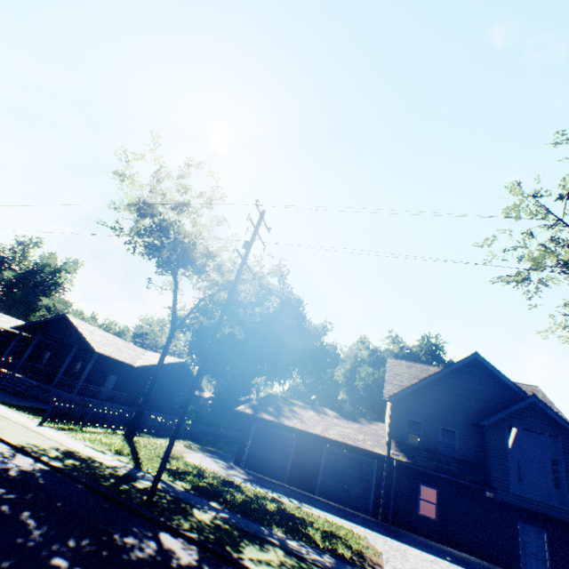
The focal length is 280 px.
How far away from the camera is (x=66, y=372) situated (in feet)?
94.4

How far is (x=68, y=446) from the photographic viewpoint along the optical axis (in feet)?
39.9

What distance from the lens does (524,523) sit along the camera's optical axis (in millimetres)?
15367

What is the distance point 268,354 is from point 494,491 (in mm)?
40181

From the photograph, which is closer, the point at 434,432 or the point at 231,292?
the point at 231,292

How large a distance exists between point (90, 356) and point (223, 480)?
2200 centimetres

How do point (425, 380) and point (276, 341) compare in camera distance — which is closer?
point (425, 380)

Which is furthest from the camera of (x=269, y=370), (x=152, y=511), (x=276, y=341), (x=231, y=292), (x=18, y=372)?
(x=269, y=370)

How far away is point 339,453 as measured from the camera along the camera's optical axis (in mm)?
19219

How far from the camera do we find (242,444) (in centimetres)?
2103

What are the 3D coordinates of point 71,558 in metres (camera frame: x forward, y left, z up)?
(5.46, 4.08, -5.26)

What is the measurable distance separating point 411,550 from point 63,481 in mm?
14441

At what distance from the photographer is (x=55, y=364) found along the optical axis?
97.3 feet

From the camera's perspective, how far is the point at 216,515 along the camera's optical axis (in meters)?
9.61

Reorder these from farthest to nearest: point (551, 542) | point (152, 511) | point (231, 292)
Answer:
point (551, 542)
point (231, 292)
point (152, 511)

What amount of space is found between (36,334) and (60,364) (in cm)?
500

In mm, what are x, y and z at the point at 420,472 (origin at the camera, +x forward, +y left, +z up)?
(17578, -8377, -11618)

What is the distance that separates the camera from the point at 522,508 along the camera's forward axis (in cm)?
1568

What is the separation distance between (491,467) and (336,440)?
28.3 ft

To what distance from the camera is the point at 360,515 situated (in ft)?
55.0

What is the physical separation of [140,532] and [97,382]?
2461 centimetres

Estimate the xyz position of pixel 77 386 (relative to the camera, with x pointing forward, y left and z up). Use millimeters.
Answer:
(21406, 15553, -7659)

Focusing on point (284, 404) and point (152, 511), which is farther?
point (284, 404)
